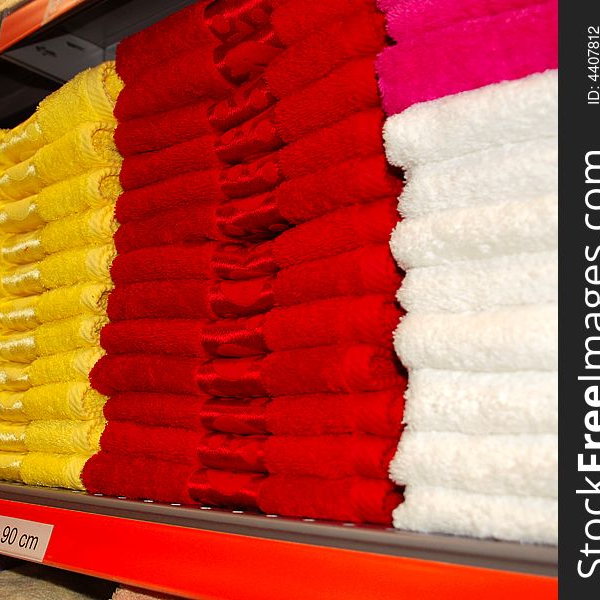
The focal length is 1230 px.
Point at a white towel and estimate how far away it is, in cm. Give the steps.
Location: (475, 121)
Endpoints: (385, 145), (557, 97)
Apparent size = √((557 − 385)² + (145 − 97)²) = 179 px
True size ≈ 11.7 cm
Depth = focal length × true size / apparent size = 1230 × 11.7 / 179 = 80.4 cm
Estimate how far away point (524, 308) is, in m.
0.780
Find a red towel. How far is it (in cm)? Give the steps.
Location: (253, 371)
Endpoints: (91, 377), (400, 371)
Apparent size = √((400 − 91)² + (377 − 371)²) = 309 px
True size ≈ 23.5 cm
Depth = focal length × true size / apparent size = 1230 × 23.5 / 309 = 93.5 cm
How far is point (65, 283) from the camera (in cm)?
112.0
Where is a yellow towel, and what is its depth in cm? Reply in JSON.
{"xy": [30, 207], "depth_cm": 117.1}
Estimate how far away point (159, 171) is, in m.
1.039
